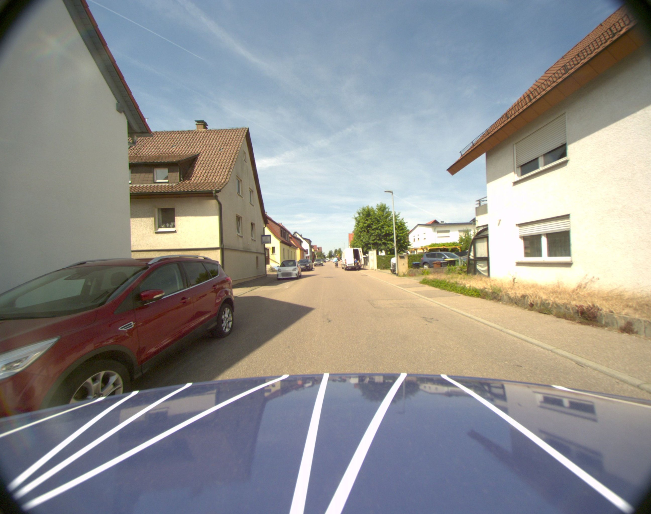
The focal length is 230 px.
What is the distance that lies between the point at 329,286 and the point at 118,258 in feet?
29.6

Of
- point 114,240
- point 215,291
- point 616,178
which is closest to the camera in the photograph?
point 215,291

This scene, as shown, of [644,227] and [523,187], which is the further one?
[523,187]

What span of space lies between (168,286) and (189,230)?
10558 mm

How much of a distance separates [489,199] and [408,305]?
5295 millimetres

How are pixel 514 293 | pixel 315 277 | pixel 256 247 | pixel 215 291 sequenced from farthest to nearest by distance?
pixel 315 277 > pixel 256 247 > pixel 514 293 > pixel 215 291

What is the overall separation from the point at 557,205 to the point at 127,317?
952 centimetres

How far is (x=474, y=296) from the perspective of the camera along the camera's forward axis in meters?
7.90

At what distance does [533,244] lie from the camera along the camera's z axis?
7.44 m

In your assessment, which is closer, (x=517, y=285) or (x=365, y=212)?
(x=517, y=285)

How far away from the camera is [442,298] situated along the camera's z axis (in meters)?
8.45

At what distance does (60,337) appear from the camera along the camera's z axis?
2.04 m

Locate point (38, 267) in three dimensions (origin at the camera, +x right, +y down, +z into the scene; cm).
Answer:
(-577, 16, 457)

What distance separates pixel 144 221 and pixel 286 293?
8.45 m

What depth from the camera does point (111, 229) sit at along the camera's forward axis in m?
6.19

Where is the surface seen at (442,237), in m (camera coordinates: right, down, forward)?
(21.56, -4.13, 42.65)

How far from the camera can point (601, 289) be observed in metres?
5.30

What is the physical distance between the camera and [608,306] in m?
4.79

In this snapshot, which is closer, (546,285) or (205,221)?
(546,285)

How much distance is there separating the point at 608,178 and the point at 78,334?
9.41 m

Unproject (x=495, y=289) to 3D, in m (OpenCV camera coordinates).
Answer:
(5.32, 0.94, 7.19)

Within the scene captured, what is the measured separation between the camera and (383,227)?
91.3 ft

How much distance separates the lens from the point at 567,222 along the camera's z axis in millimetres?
6063
